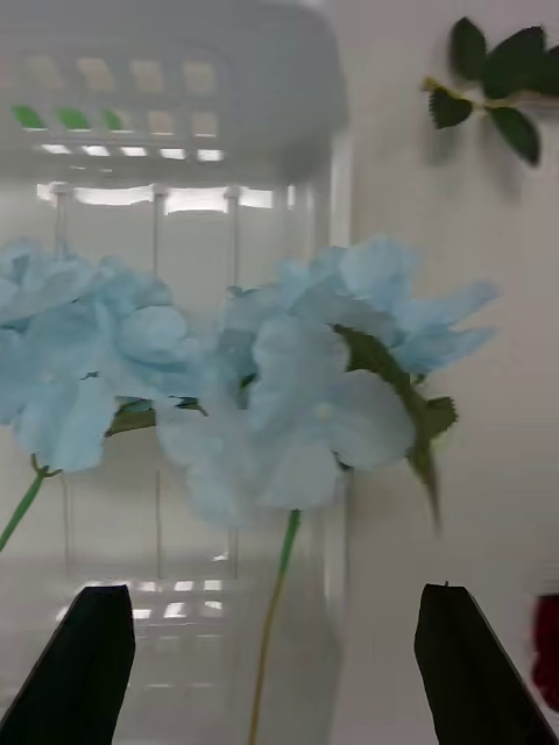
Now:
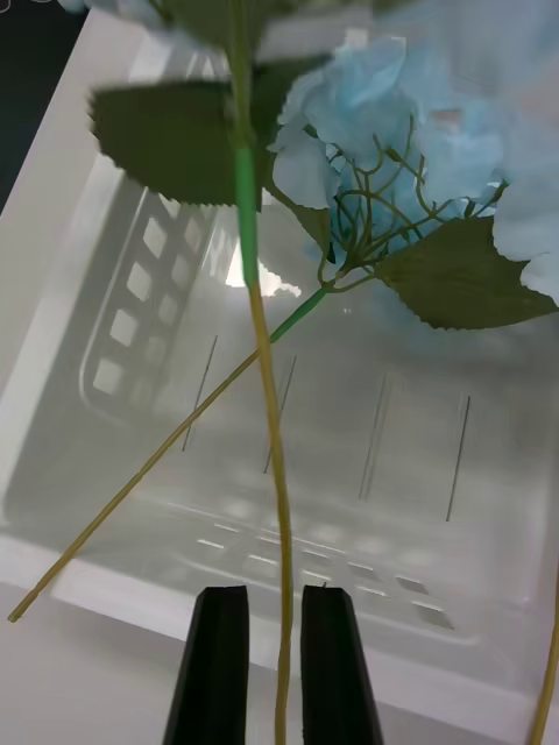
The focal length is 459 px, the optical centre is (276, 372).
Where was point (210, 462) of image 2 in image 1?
[27, 585]
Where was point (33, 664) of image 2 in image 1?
out of view
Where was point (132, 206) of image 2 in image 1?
out of view
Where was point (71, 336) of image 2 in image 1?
out of view
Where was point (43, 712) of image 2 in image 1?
out of view
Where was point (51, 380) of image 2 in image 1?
out of view
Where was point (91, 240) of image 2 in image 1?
out of view
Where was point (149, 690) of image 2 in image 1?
out of view
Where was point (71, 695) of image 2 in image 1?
out of view
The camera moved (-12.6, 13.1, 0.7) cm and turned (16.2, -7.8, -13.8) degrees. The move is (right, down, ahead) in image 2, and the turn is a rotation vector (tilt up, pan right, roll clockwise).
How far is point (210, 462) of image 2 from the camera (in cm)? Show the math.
Same point in image 1: (27, 585)
Lens distortion: small
Corrected for the turn = (27, 585) rotated by (-16.2, 7.8, 13.8) degrees = (7, 674)
Parallax in y = 674 − 462 = 212 px
Pixels from centre = 674 − 372 = 302 px
Depth = (focal length × move down − pixels from centre × move ahead) ÷ parallax = (459 × 13.1 − 302 × 0.7) ÷ 212 = (6012.9 − 211.4) ÷ 212 = 5801.5 ÷ 212 = 27.4 cm
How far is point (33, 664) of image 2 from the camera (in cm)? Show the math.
Same point in image 1: out of view, so can't triangulate
Estimated depth ≈ 26.0 cm
